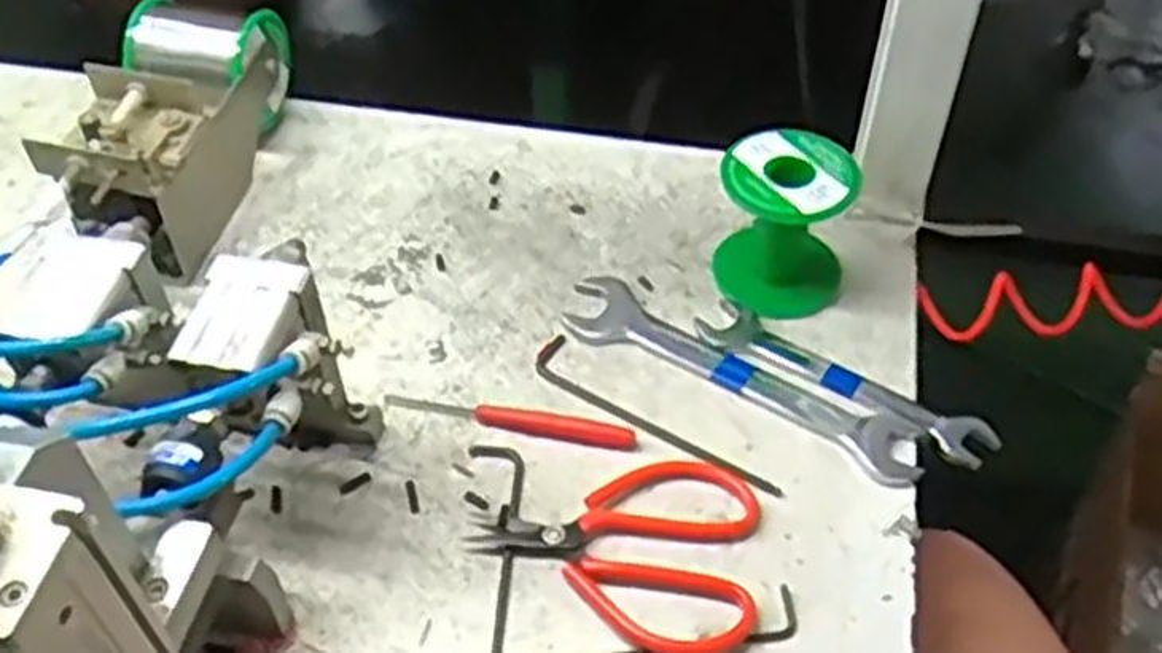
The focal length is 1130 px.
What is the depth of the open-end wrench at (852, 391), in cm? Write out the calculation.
Edges: (695, 323), (981, 459)
True size parallel to the image plane ≈ 15.8 cm
Apparent size = √((981 - 695)² + (459 - 323)²) = 317 px
Distance = focal length × true size / apparent size = 1130 × 15.8 / 317 = 56.3 cm
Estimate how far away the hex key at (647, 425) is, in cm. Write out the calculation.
Edges: (551, 339), (777, 497)
True size parallel to the image plane ≈ 13.4 cm
Apparent size = √((777 - 551)² + (497 - 339)²) = 276 px
Distance = focal length × true size / apparent size = 1130 × 13.4 / 276 = 54.9 cm
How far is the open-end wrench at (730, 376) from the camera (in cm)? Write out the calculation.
Edges: (563, 313), (917, 480)
True size parallel to the image plane ≈ 19.7 cm
Apparent size = √((917 - 563)² + (480 - 313)²) = 391 px
Distance = focal length × true size / apparent size = 1130 × 19.7 / 391 = 56.9 cm
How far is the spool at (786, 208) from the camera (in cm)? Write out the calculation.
Edges: (786, 127), (786, 320)
True size parallel to the image plane ≈ 10.1 cm
Apparent size = 320 - 127 = 193 px
Distance = focal length × true size / apparent size = 1130 × 10.1 / 193 = 59.1 cm
